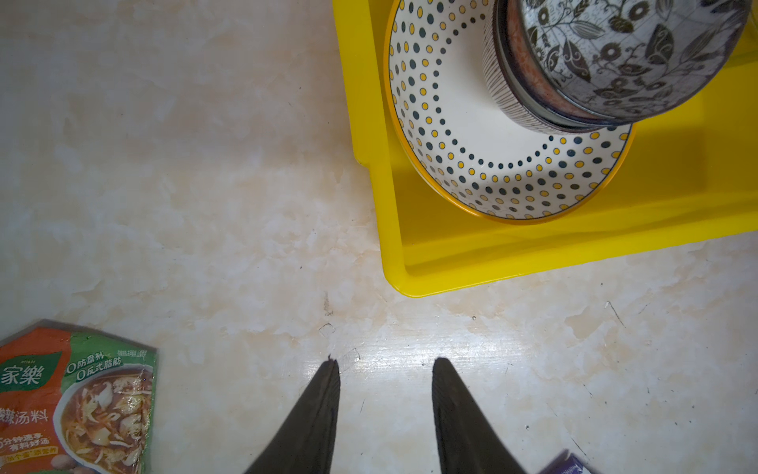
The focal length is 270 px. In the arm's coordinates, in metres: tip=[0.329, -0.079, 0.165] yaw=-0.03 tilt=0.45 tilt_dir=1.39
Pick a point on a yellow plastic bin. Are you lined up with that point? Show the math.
Yellow plastic bin: pixel (680, 194)
Spot straight below the gripper: (367, 281)
Offset right in the picture ≈ 0.320 m
Offset up in the picture ≈ 0.078 m
Picture right, in the arm's axes = (cos(yaw), sin(yaw)) = (cos(-0.03), sin(-0.03)) = (1.000, -0.030)
Picture up, in the arm's axes = (-sin(yaw), cos(yaw)) = (0.030, 1.000)
Move = offset right · picture right + offset up · picture up = 0.320 · (1.000, -0.030) + 0.078 · (0.030, 1.000) = (0.322, 0.068) m
New position = tip + move = (0.329, -0.079) + (0.322, 0.068) = (0.651, -0.011) m
Distance to move = √(0.322² + 0.068²) = 0.329 m
Lined up (within 0.02 m)? 0.329 ≥ 0.02, so no
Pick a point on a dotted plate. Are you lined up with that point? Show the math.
Dotted plate: pixel (511, 173)
Spot straight below the gripper: (367, 281)
Offset right in the picture ≈ 0.119 m
Offset up in the picture ≈ 0.090 m
Picture right, in the arm's axes = (cos(yaw), sin(yaw)) = (cos(-0.03), sin(-0.03)) = (1.000, -0.030)
Picture up, in the arm's axes = (-sin(yaw), cos(yaw)) = (0.030, 1.000)
Move = offset right · picture right + offset up · picture up = 0.119 · (1.000, -0.030) + 0.090 · (0.030, 1.000) = (0.122, 0.086) m
New position = tip + move = (0.329, -0.079) + (0.122, 0.086) = (0.451, 0.007) m
Distance to move = √(0.122² + 0.086²) = 0.149 m
Lined up (within 0.02 m)? 0.149 ≥ 0.02, so no
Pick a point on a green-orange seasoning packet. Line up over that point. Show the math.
Green-orange seasoning packet: pixel (77, 380)
Spot straight below the gripper: (367, 281)
Offset right in the picture ≈ -0.241 m
Offset up in the picture ≈ -0.070 m
Picture right, in the arm's axes = (cos(yaw), sin(yaw)) = (cos(-0.03), sin(-0.03)) = (1.000, -0.030)
Picture up, in the arm's axes = (-sin(yaw), cos(yaw)) = (0.030, 1.000)
Move = offset right · picture right + offset up · picture up = -0.241 · (1.000, -0.030) + (-0.070) · (0.030, 1.000) = (-0.243, -0.063) m
New position = tip + move = (0.329, -0.079) + (-0.243, -0.063) = (0.086, -0.142) m
Distance to move = √((-0.243)² + (-0.063)²) = 0.251 m
Lined up before moving (within 0.02 m)? 0.251 ≥ 0.02, so no
